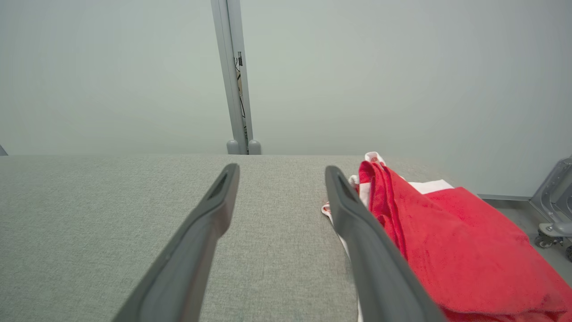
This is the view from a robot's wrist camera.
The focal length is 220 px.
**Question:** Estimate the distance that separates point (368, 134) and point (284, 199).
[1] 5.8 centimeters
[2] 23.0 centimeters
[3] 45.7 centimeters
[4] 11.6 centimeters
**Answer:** 3

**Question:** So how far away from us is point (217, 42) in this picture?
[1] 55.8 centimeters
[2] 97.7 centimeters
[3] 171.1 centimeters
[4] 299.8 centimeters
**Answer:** 1

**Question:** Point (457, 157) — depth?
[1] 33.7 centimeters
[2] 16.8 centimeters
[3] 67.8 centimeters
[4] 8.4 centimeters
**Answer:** 3

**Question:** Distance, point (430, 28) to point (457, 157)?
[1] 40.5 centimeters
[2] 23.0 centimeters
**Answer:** 1

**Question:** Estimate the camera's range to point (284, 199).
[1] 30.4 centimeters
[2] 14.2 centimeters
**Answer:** 1

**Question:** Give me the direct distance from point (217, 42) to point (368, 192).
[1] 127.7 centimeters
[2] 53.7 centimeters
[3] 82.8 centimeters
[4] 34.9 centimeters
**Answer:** 2

